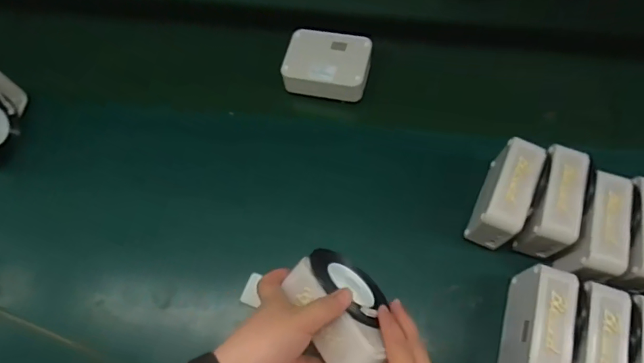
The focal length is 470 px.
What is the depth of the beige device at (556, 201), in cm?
60.5
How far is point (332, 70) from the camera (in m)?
0.712
